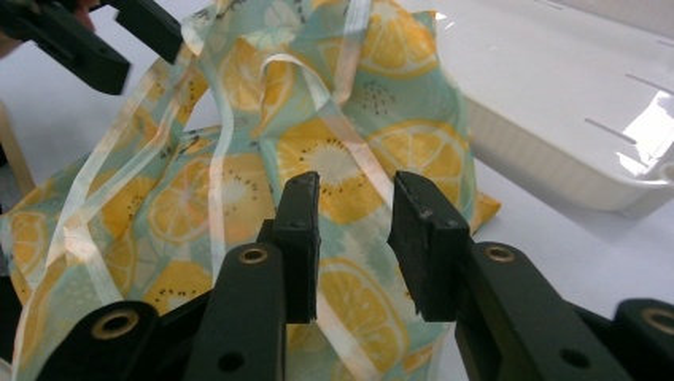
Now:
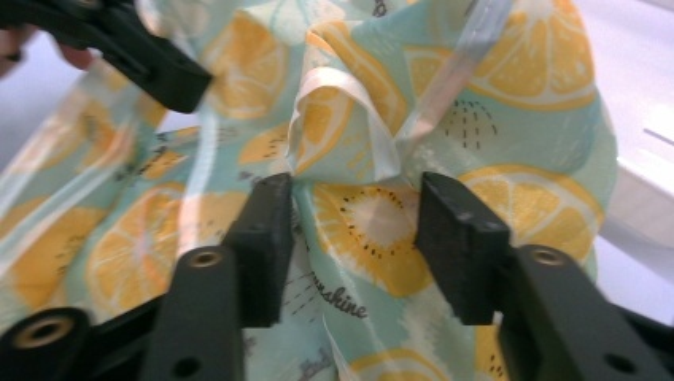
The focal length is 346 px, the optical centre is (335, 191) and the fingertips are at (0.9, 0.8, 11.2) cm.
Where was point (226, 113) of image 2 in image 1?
[239, 109]
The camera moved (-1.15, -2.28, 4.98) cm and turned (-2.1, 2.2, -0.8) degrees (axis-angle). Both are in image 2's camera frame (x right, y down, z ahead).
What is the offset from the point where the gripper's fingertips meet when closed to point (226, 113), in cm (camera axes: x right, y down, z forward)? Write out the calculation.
In image 1: (239, 109)
Lens distortion: small
Without the rotation = (239, 109) rotated by (2.1, -2.2, 0.8) degrees = (225, 93)
Shift in y = 93 - 113 = -20 px
Pixels from centre = 93 - 191 = -98 px
Depth = (focal length * move down - pixels from centre * move ahead) / shift = (346 * (-2.28) - (-98) * 4.98) / (-20) = (-788.88 - (-488.04)) / (-20) = -300.84 / (-20) = 15.0 cm
Right of the camera = (x - centre x) * depth / focal length = (226 - 335) * 15.0 / 346 = -4.7 cm
Down from the camera = (y - centre y) * depth / focal length = (113 - 191) * 15.0 / 346 = -3.4 cm
Offset = (right, down, depth) - fingertips = (-4.7, -3.4, 15.0) - (0.9, 0.8, 11.2) = (-5.6, -4.2, 3.8) cm
Between the fingers? no
